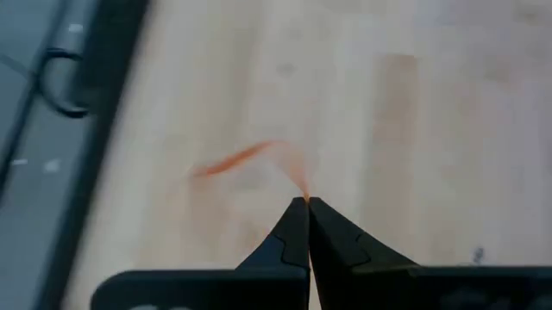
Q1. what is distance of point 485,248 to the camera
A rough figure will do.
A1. about 27 cm

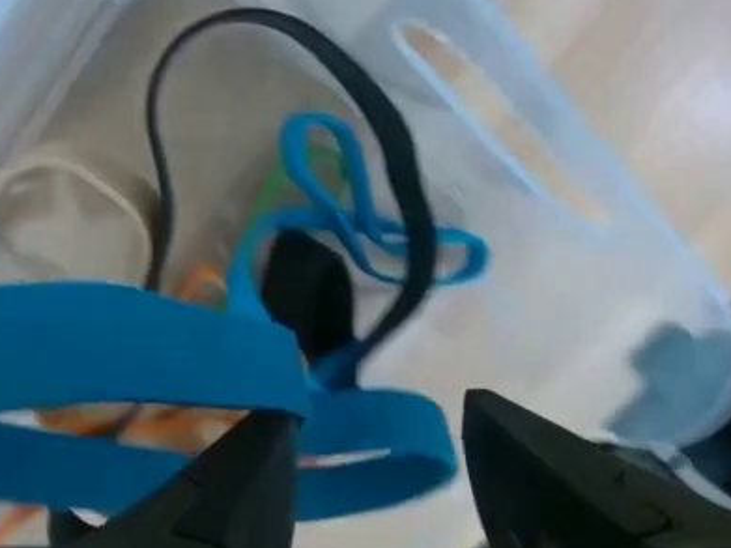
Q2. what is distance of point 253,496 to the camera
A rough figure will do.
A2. about 7 cm

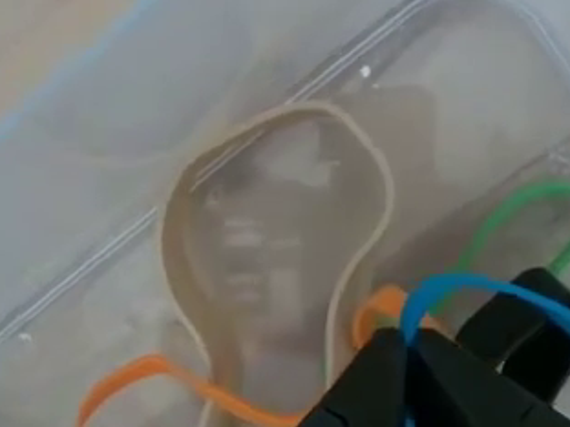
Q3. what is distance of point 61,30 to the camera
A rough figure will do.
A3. about 15 cm

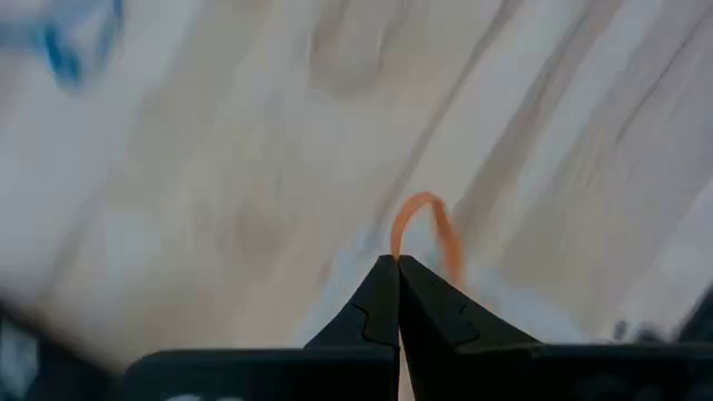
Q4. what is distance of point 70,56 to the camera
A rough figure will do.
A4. about 27 cm

